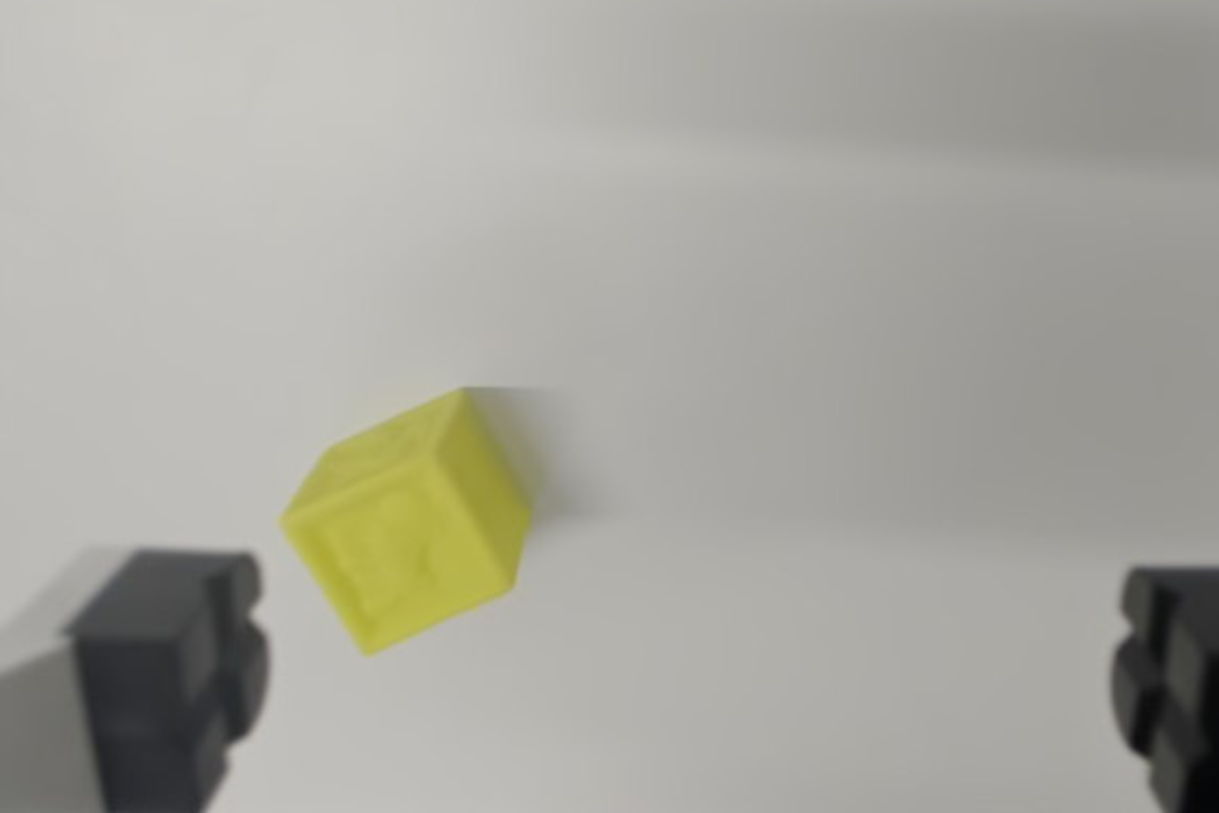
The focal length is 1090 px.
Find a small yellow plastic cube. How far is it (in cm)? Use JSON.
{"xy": [409, 521], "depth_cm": 34.2}
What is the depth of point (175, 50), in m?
0.349
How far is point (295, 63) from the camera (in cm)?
35.1
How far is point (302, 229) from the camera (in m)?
0.366
